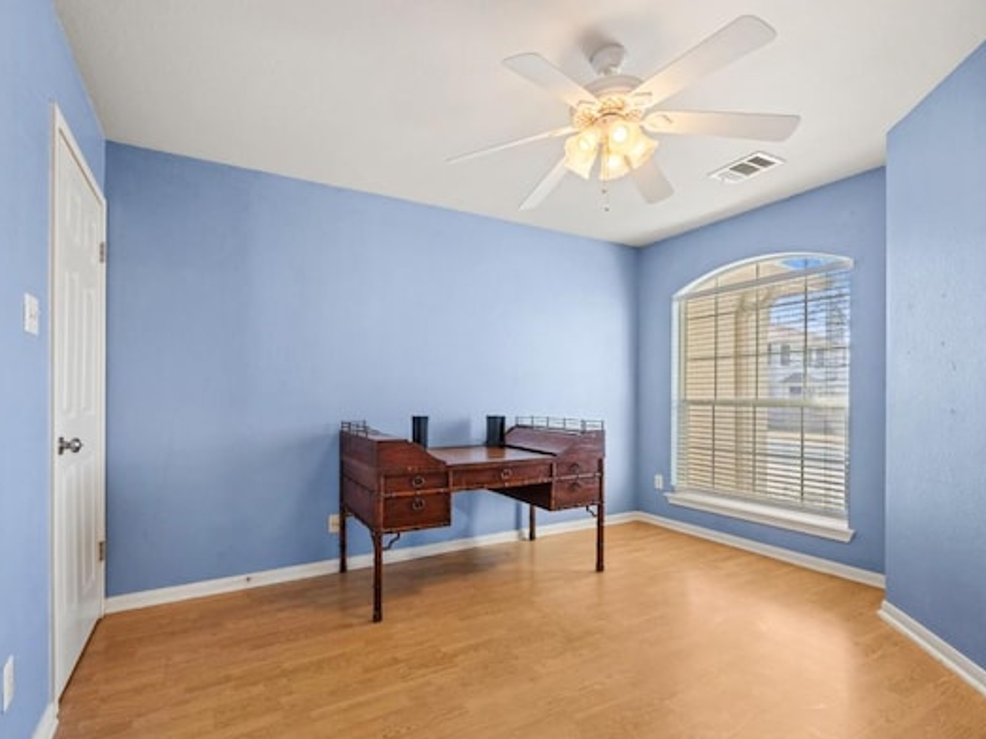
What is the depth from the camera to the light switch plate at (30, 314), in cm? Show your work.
Edges: (30, 293), (31, 335)
True size across the line of sight: about 12.6 cm
Size in pixels = sqrt((31 - 30)^2 + (335 - 293)^2) = 42 px
Focal length: about 480 px
Distance = focal length * true size / size in pixels = 480 * 12.6 / 42 = 144.0 cm
